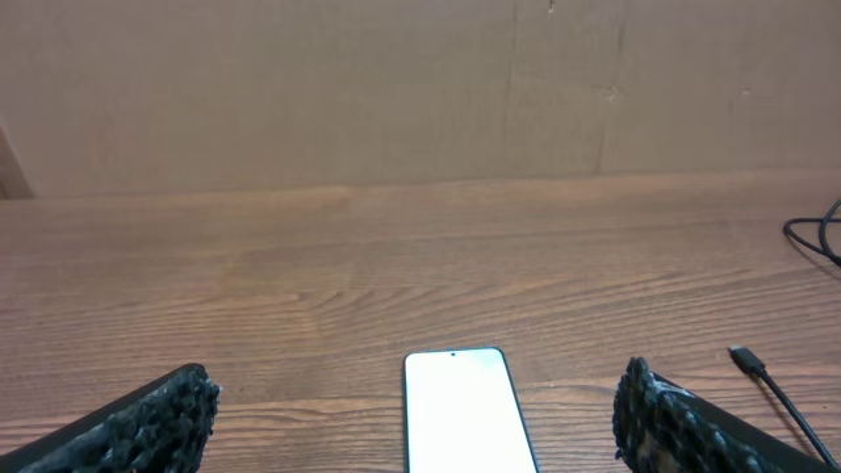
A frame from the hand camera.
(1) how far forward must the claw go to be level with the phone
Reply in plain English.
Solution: Measured along the approach axis, the fingertips are short of the phone by 11.9cm.
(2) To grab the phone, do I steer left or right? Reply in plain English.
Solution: With respect to the fingers, the phone is located on the right.
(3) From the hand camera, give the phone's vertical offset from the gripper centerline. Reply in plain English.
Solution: In the gripper frame, the vertical correction needed to align with the phone is 15.4cm down.
